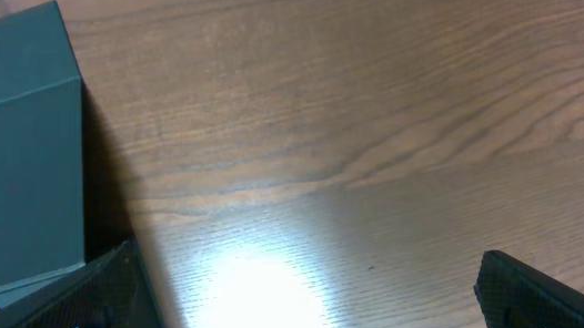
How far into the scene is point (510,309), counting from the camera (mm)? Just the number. 81
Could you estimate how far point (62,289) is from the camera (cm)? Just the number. 7.3
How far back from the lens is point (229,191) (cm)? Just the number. 36.3
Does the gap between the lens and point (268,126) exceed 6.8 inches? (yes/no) Yes
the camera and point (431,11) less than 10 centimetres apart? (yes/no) No
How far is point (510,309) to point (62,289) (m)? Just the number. 0.096
